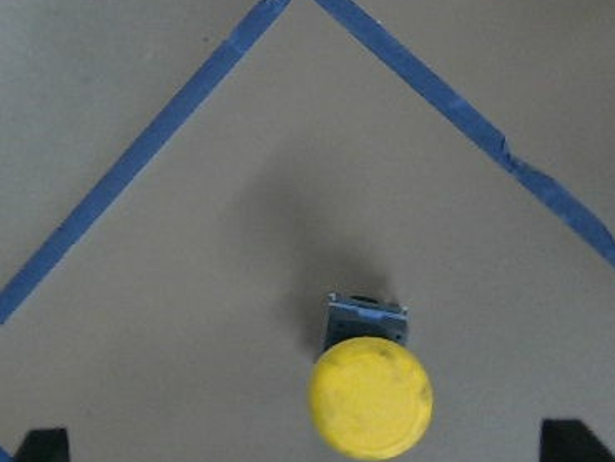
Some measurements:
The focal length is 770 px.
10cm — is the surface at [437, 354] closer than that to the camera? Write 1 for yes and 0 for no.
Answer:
0
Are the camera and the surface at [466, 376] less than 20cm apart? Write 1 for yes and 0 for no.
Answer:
0
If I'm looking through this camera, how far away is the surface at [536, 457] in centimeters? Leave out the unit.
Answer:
32.5
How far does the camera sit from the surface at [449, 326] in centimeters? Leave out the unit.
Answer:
31.9
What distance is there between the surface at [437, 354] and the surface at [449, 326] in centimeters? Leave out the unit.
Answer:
1.2
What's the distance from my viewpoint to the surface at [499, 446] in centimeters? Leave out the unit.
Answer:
32.5
